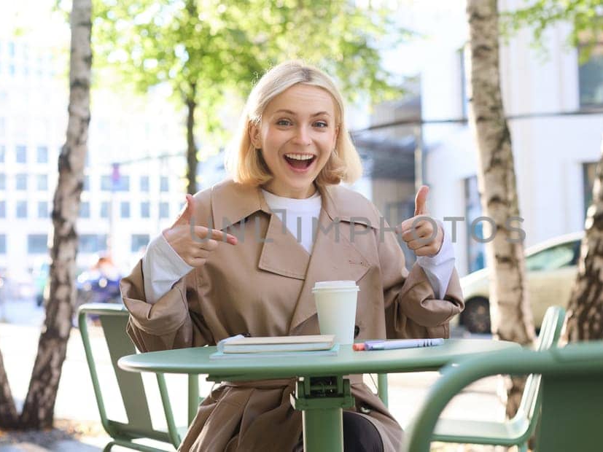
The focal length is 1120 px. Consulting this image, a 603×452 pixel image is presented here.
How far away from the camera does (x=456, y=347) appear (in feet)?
7.49

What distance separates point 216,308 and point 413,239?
0.53 metres

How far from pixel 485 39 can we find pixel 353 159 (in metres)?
2.32

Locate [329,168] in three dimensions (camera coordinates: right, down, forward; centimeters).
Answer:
(8, -16, 309)

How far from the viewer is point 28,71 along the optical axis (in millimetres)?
13957

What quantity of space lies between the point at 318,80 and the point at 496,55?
2.48m

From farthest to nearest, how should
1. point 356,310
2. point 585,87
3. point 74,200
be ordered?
point 585,87, point 74,200, point 356,310

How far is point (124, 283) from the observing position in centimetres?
264

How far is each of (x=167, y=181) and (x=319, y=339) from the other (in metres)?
30.2

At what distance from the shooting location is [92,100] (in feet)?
56.6

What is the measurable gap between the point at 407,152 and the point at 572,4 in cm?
2404

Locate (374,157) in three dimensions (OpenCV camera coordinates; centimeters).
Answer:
(206, -192, 3164)

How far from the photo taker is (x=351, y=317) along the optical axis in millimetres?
2447

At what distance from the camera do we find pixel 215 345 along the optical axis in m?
2.83

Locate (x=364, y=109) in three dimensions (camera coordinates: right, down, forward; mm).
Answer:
(1174, -2151, 20749)

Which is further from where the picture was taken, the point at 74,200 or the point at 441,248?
the point at 74,200

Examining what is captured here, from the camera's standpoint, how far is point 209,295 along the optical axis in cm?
280

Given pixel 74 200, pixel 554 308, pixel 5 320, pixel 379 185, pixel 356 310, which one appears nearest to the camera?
pixel 356 310

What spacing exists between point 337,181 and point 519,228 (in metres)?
2.19

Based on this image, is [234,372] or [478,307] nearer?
[234,372]

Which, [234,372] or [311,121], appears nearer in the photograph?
[234,372]

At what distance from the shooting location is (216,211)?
9.55ft

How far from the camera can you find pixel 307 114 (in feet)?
9.63
